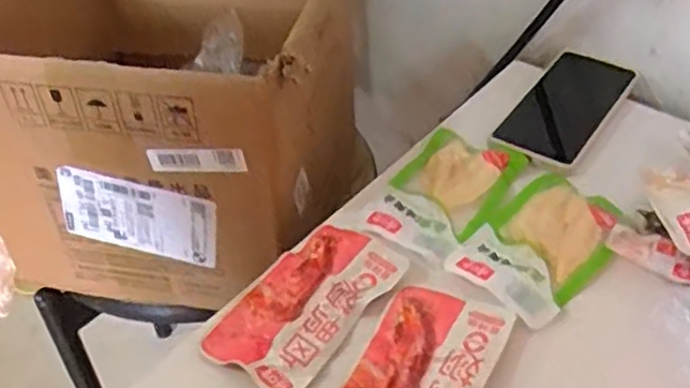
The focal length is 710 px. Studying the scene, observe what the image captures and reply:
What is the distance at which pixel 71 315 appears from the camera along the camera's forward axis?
676 mm

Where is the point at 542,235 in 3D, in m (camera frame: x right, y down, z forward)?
(0.138, 0.029, 0.498)

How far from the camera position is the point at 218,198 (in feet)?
1.76

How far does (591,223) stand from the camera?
0.51 meters

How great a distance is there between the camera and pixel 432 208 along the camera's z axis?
532mm

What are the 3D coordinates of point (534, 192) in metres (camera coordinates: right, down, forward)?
(0.142, -0.001, 0.537)

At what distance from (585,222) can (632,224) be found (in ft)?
0.11

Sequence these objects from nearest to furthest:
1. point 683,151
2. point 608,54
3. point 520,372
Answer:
1. point 520,372
2. point 683,151
3. point 608,54

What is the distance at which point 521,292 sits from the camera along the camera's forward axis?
465mm

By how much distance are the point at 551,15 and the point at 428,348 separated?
38.3cm

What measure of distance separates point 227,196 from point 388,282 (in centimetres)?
14.2

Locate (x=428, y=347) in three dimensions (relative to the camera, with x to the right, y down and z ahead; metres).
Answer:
(0.050, 0.093, 0.432)

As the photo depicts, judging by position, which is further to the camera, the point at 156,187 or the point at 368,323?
the point at 156,187

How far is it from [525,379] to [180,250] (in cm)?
29.0

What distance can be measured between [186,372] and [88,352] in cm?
30.9

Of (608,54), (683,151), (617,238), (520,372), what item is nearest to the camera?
(520,372)

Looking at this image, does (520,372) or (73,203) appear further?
(73,203)

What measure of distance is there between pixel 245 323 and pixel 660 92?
0.42 m

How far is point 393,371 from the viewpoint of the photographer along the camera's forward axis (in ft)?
1.38

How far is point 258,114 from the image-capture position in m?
0.48

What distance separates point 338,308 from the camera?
1.501 ft

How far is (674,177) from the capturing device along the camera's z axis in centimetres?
50.4
